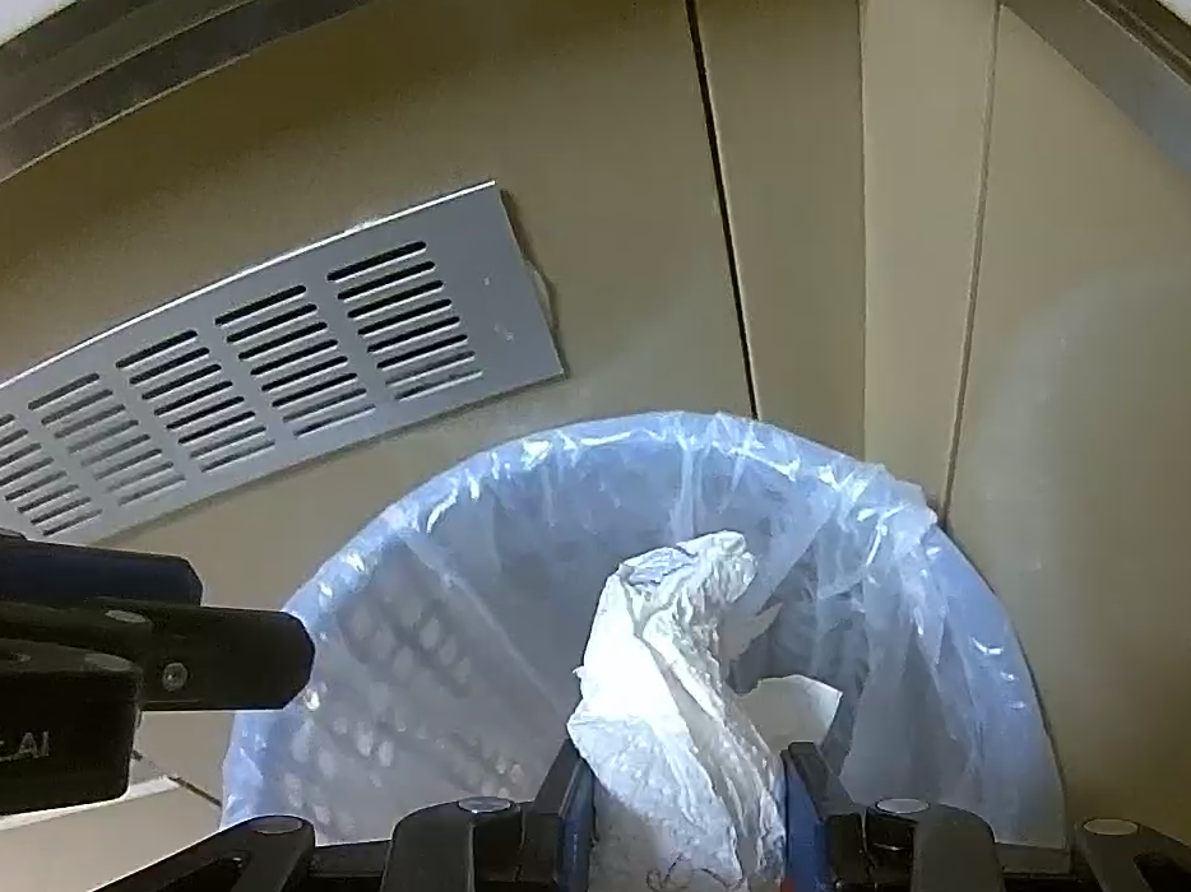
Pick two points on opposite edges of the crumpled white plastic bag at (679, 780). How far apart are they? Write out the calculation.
True size ≈ 2.4 cm
Edges: (596, 785), (779, 776)
Size in the image = sqrt((779 - 596)^2 + (785 - 776)^2) = 183 px
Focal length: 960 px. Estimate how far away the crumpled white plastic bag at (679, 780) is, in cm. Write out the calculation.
Depth = focal length * true size / size in the image = 960 * 2.4 / 183 = 12.6 cm
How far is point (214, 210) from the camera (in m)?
0.217
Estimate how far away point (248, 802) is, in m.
0.265
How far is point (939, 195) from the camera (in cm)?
21.5
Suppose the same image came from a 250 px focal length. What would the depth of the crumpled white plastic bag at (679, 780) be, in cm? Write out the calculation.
Depth = focal length * true size / size in the image = 250 * 2.4 / 183 = 3.3 cm
